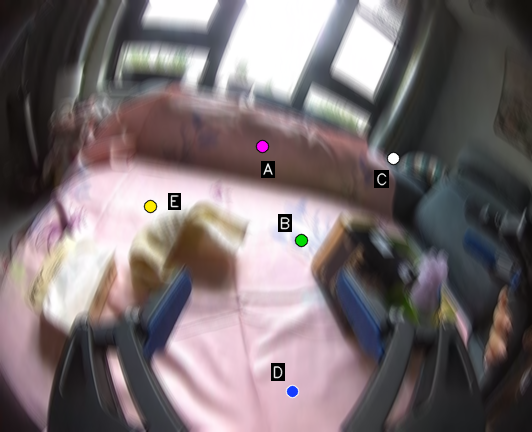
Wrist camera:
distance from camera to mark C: 121.3 centimeters.
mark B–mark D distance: 30.4 centimeters.
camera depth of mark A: 58.0 centimeters.
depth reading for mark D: 17.4 centimeters.
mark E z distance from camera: 34.7 centimeters.
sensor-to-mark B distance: 43.0 centimeters.
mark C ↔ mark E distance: 148.3 centimeters.
